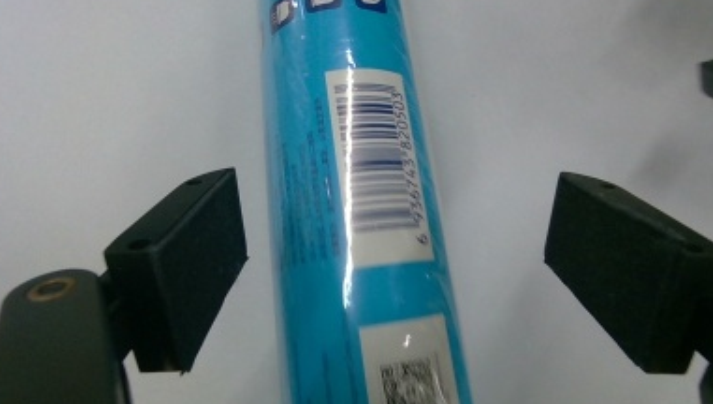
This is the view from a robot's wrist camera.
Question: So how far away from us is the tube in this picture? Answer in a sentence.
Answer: The tube sits about 11.3 centimetres away.

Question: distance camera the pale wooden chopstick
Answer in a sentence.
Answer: The camera can't see the pale wooden chopstick from here.

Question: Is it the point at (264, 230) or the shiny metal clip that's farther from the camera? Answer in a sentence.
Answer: I can't answer that: there isn't a shiny metal clip in the photo.

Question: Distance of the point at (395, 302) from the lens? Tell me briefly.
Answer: Roughly 10.8 centimetres.

